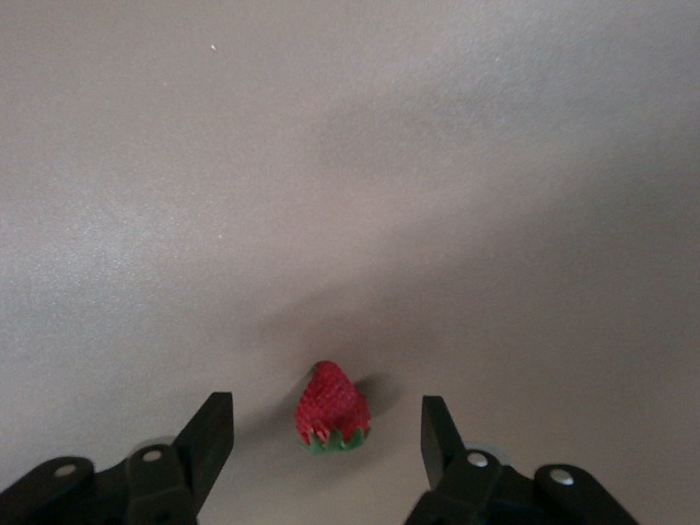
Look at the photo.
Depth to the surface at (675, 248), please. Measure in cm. 19.1 cm
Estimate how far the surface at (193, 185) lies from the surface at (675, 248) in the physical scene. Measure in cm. 21.4 cm
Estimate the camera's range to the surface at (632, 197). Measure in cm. 18.5 cm
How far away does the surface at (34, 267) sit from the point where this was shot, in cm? 17.5 cm
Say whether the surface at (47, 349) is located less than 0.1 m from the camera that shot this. no
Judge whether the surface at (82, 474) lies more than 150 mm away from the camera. no
